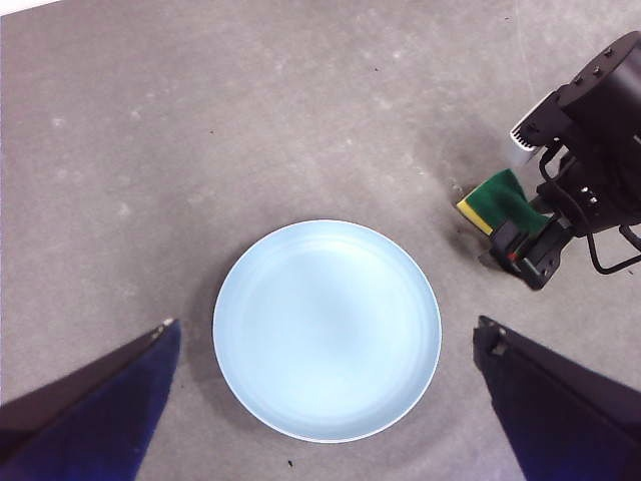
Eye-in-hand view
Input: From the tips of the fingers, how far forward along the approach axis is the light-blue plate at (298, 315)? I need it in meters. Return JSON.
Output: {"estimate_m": 0.259}
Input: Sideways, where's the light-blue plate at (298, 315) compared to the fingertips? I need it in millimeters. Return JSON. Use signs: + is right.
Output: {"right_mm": -27}
